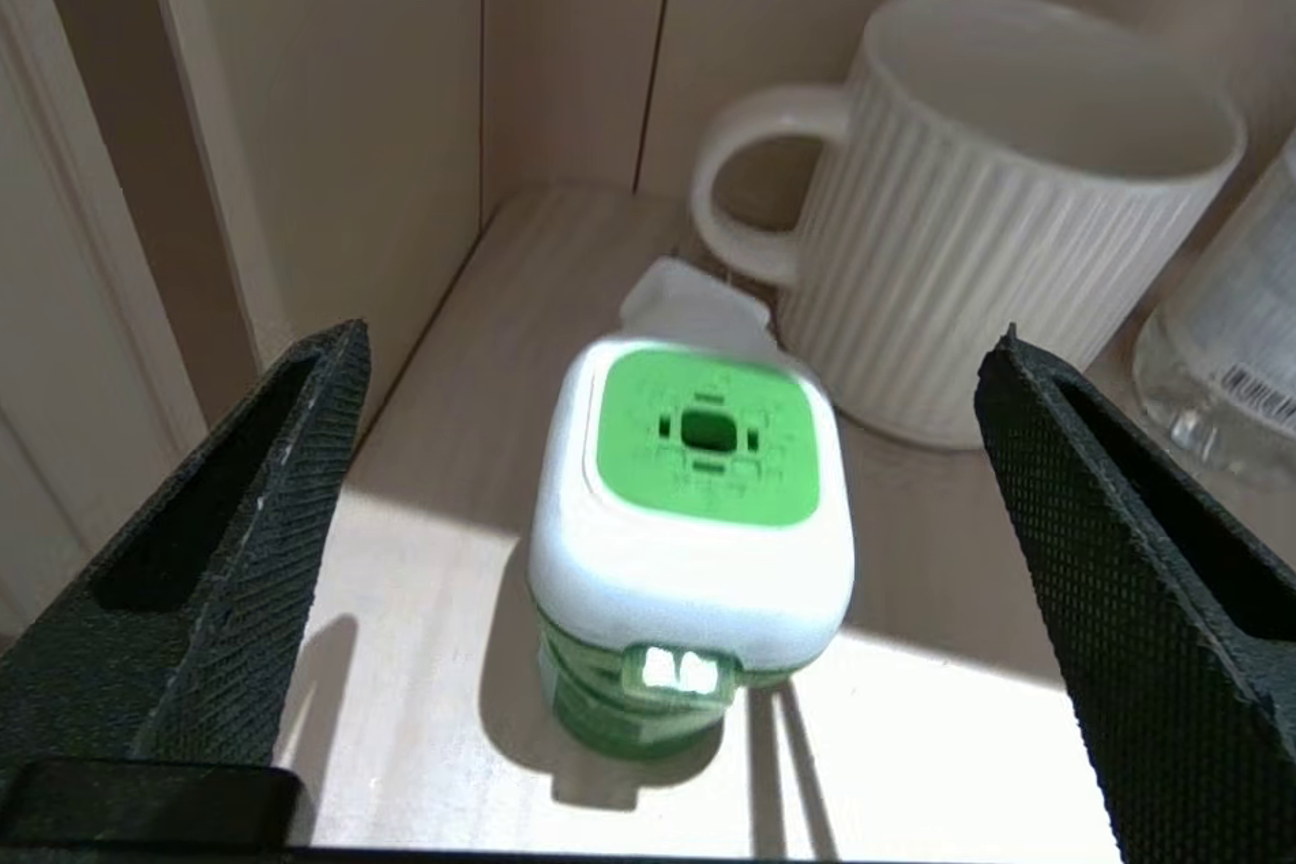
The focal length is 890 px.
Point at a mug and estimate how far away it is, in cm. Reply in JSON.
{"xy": [998, 209], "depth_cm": 19.2}
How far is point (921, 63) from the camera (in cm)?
24.1
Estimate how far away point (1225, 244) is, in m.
0.24
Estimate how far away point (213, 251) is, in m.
0.15
